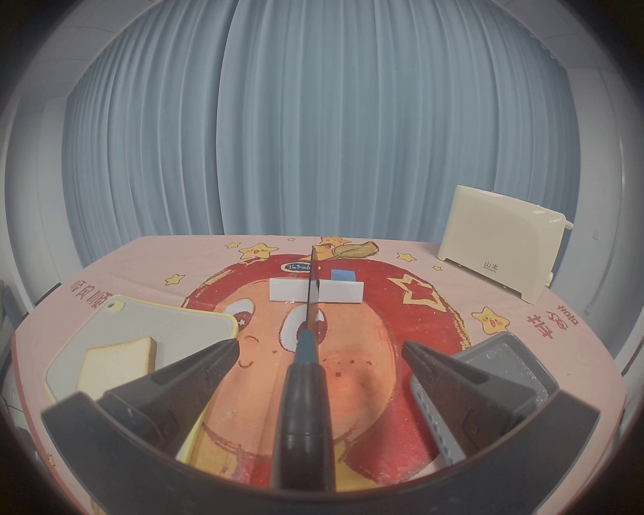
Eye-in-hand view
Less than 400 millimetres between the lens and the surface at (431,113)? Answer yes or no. no
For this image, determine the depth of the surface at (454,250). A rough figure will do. ~297 millimetres
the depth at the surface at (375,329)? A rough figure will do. ~172 millimetres
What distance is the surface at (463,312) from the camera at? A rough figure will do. ~186 millimetres
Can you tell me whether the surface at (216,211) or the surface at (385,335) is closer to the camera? the surface at (385,335)
